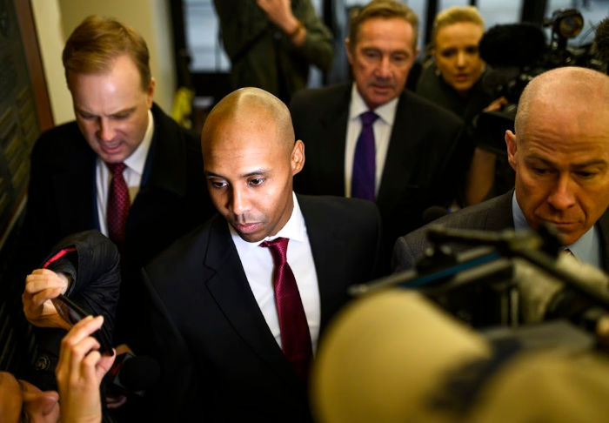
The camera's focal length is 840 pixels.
The dark suit jacket near (233, 319) is roughly 2 ft across.
The distance separating the microphone near (512, 44) and the dark suit jacket near (233, 319) is roughly 3 ft.
Seen from the camera, the dark suit jacket near (233, 319) lies at a depth of 5 ft.
